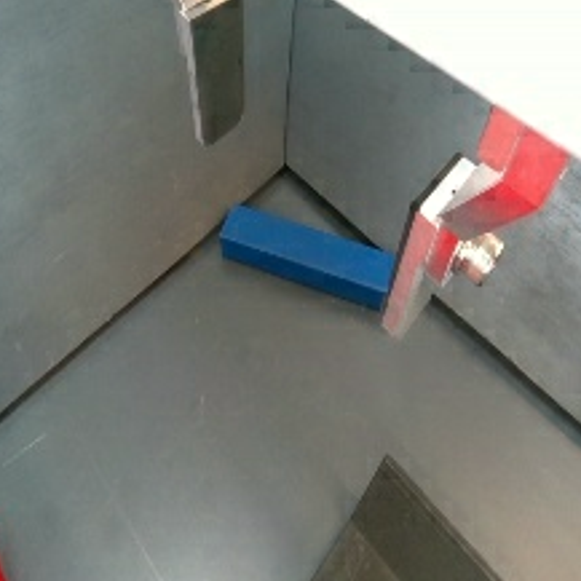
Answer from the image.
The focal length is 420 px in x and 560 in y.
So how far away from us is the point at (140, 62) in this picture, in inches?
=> 13 inches
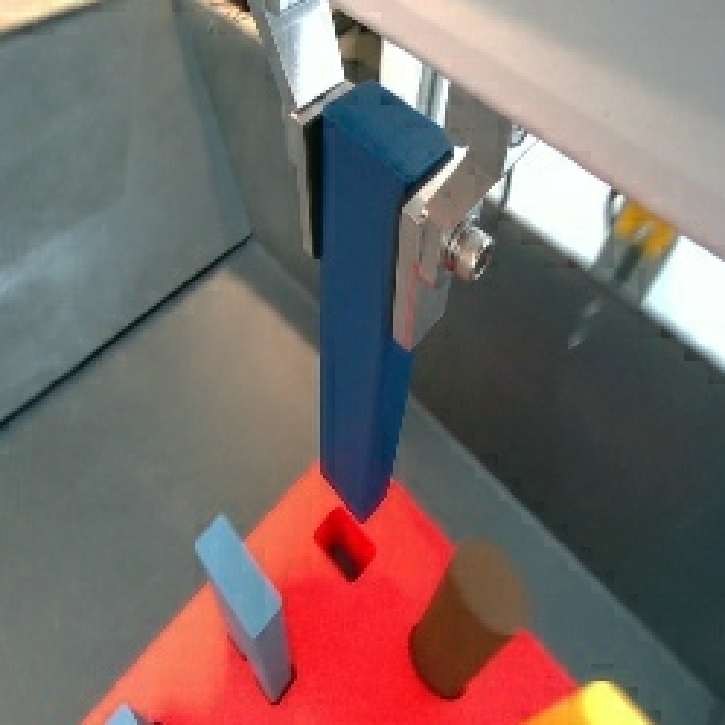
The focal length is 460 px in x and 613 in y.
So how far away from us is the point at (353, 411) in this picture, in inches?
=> 7 inches
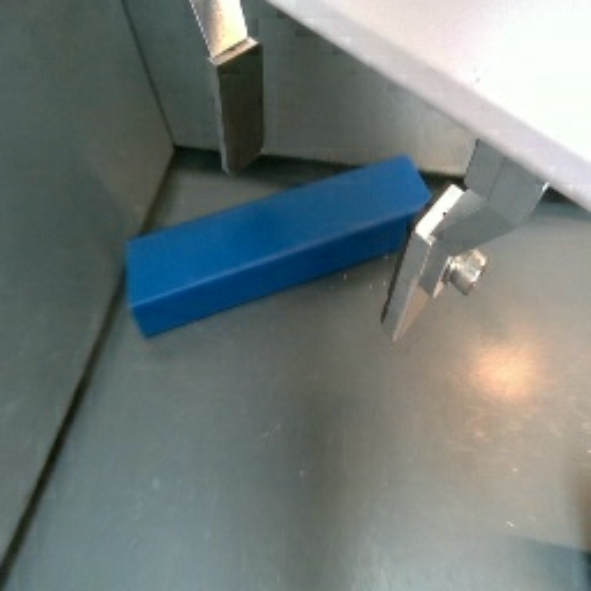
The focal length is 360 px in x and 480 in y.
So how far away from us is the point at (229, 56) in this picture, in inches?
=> 6 inches
